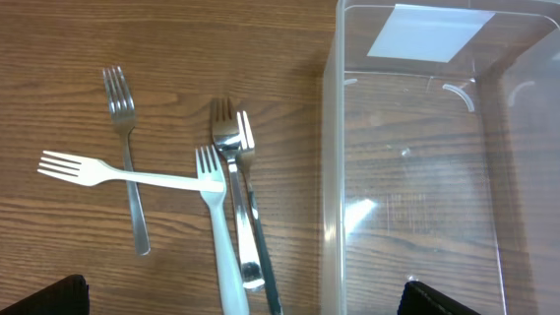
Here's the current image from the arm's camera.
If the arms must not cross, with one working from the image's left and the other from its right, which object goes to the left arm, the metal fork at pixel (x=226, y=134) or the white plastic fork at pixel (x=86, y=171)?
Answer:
The white plastic fork.
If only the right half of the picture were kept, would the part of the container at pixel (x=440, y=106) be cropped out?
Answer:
No.
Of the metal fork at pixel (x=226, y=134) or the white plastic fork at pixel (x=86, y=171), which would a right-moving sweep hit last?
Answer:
The metal fork.
